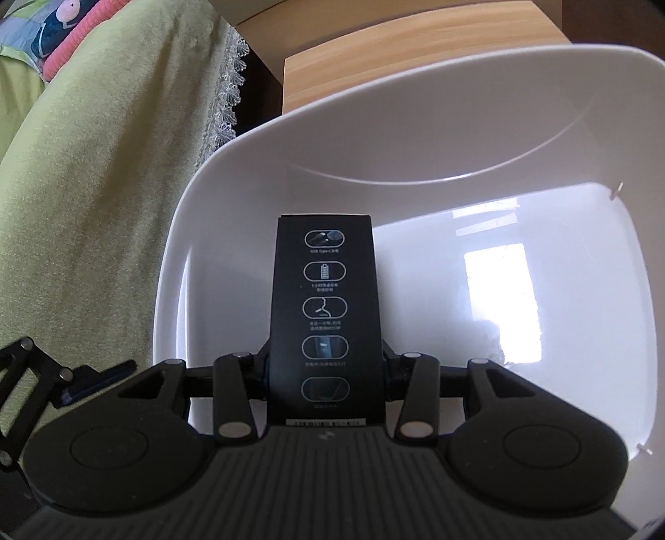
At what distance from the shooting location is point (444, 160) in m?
0.171

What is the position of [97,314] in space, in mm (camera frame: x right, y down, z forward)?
(-217, 43, 235)

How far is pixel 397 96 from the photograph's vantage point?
0.406 feet

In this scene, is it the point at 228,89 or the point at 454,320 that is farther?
the point at 228,89

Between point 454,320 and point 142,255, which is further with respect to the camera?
point 142,255

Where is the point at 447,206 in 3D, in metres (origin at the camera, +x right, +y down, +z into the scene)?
(0.087, -0.045, 0.209)

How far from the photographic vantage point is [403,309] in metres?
0.207

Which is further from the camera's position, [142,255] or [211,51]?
[211,51]

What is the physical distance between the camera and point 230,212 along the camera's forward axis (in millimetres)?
174

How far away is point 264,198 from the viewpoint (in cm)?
18.8

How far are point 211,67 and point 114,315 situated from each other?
0.456 metres

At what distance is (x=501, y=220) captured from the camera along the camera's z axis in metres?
0.196

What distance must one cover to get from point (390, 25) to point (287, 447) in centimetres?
40.8

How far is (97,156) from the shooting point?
0.243 m

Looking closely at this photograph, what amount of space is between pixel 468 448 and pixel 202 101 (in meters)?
0.538

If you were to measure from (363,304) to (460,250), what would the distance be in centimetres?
12.5

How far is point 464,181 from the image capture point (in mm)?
189

